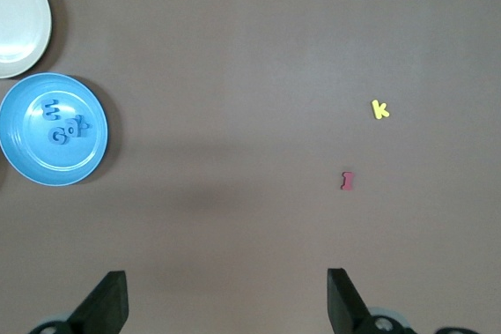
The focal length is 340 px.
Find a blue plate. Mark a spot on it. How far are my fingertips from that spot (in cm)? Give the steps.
Where the fingertips would meet: at (227, 274), depth ~ 16.4 cm
Blue plate: at (46, 165), depth ~ 61.6 cm
Ahead = object depth - fingertip depth = 61.6 - 16.4 = 45.2 cm
Right of the fingertips ~ -36.1 cm
Down from the fingertips ~ -3.3 cm
Distance = sqrt(ahead**2 + right**2 + down**2) = sqrt(45.2**2 + (-36.1)**2 + (-3.3)**2) = 57.9 cm
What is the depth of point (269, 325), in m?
0.646
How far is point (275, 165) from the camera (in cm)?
60.5
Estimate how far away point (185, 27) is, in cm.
58.1
